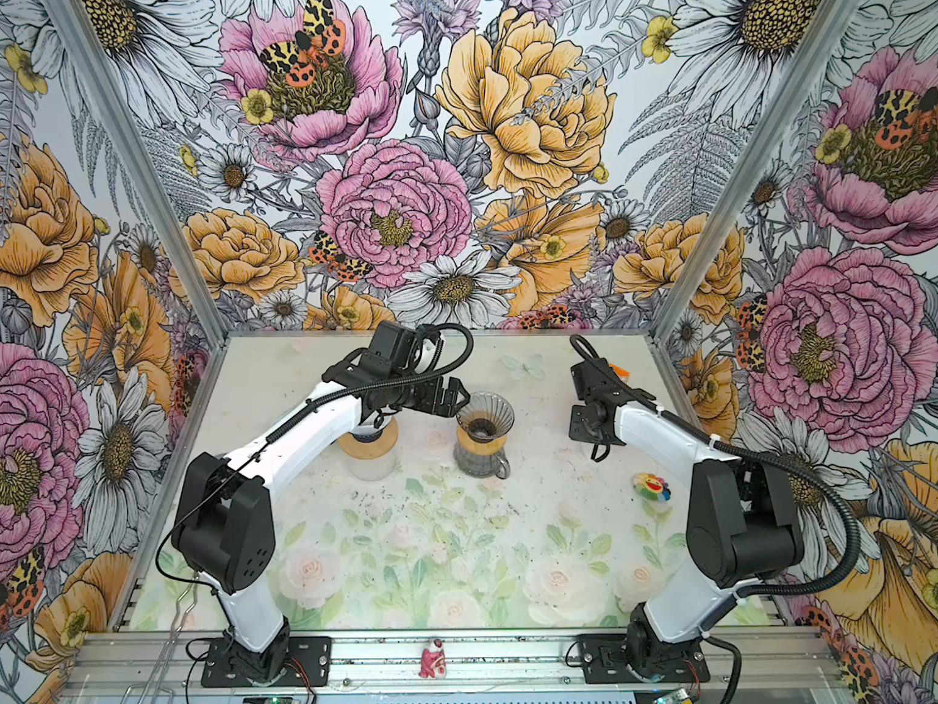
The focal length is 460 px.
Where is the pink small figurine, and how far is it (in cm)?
(433, 660), 71.8 cm
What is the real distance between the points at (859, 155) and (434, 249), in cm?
74.6
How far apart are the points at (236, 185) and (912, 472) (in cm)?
122.9
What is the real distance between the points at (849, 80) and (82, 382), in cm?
132.7
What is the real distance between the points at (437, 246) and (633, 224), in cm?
44.1
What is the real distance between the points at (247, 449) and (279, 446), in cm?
3.3
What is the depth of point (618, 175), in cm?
95.6
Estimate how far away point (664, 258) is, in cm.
111.0
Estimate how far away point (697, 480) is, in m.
0.503
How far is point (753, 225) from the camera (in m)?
0.935
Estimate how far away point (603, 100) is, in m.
0.848
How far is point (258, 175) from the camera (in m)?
0.943
